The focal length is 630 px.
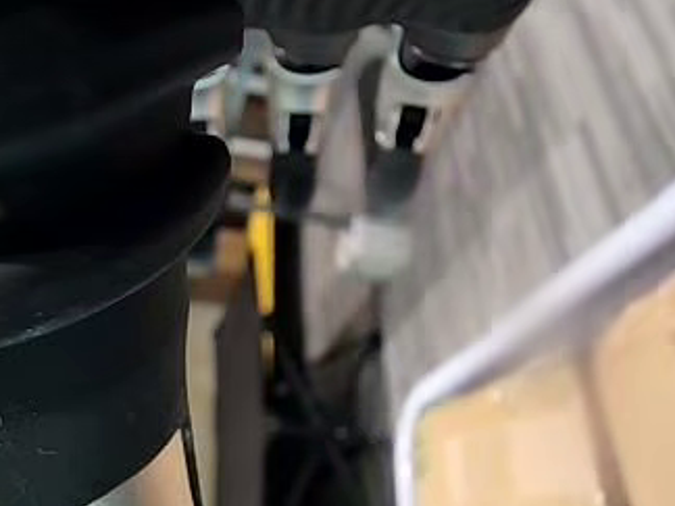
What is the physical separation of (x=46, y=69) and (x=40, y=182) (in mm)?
12

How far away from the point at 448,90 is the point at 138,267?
3.01 inches

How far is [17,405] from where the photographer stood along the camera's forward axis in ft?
0.213

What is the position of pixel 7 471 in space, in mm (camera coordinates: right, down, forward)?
(-39, 26, 68)

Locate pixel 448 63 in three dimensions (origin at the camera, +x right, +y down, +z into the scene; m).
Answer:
(0.016, -0.029, 0.101)

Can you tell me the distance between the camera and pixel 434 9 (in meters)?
0.083

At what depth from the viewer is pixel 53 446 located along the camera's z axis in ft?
0.227

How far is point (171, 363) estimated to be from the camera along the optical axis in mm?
79

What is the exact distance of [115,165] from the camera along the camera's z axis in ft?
0.196

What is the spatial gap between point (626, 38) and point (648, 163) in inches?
6.93

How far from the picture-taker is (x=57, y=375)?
6.5cm

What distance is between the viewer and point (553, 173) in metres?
0.991

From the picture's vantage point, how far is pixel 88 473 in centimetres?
7.4

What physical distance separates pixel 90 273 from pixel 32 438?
25 mm

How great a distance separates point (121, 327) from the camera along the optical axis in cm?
6.8

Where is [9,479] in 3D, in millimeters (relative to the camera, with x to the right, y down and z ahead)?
(-39, 27, 69)
